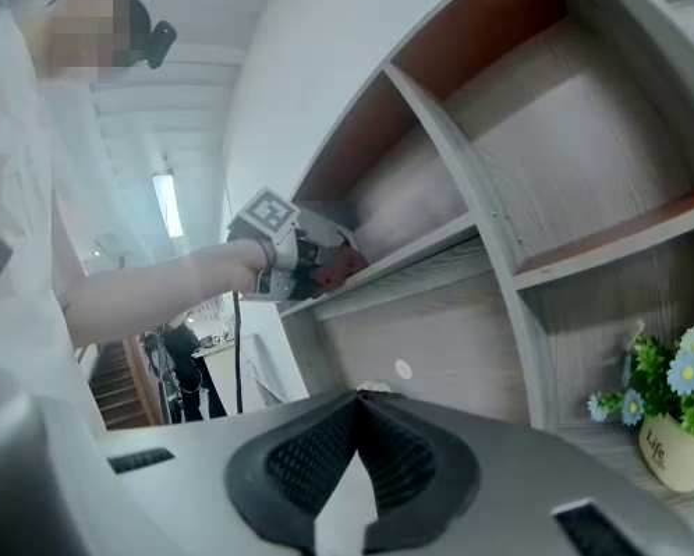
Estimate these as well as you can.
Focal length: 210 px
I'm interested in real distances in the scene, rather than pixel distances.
Straight-line distance, the point at (467, 429) to the point at (411, 101): 274 mm.
The range from the camera to the point at (467, 312) is 313 mm.
The estimated distance from the point at (371, 202) to the point at (376, 153) is 101 mm.
